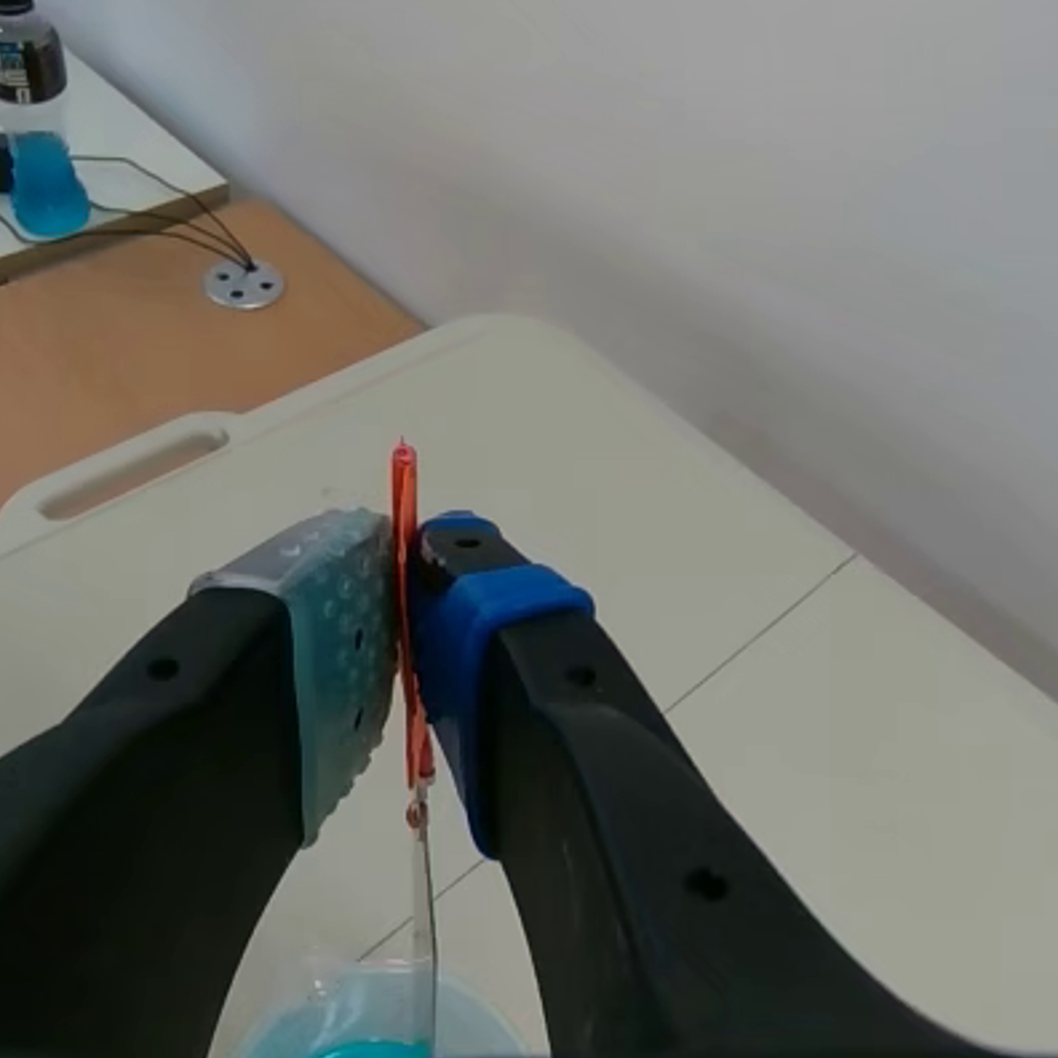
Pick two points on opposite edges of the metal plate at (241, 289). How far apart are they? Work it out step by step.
Physical span: about 7.2 cm
Edges: (207, 284), (284, 284)
Apparent span = 284 - 207 = 77 px
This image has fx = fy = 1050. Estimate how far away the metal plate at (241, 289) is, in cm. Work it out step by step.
Distance from the camera = focal length * physical span / apparent span = 1050 * 7.2 / 77 = 98.2 cm
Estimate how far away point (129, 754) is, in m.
0.077
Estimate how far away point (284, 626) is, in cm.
10.0
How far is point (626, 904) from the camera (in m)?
0.063
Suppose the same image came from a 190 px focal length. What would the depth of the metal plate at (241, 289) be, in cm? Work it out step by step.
Distance from the camera = focal length * physical span / apparent span = 190 * 7.2 / 77 = 17.8 cm
